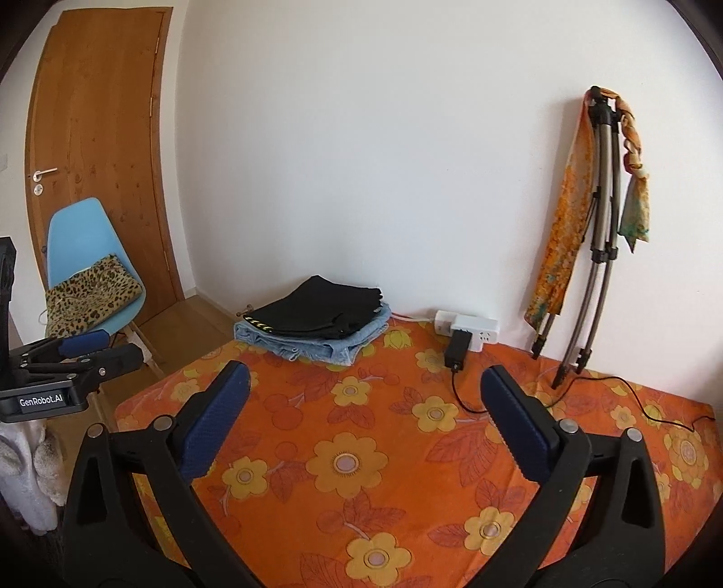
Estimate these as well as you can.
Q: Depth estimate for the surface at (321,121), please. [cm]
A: 60.1 centimetres, roughly.
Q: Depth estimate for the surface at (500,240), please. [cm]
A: 47.5 centimetres, roughly.
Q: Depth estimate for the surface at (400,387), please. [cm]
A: 45.6 centimetres, roughly.
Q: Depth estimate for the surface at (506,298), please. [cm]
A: 50.8 centimetres, roughly.
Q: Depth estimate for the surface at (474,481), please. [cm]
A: 27.7 centimetres, roughly.
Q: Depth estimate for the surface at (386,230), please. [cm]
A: 61.9 centimetres, roughly.
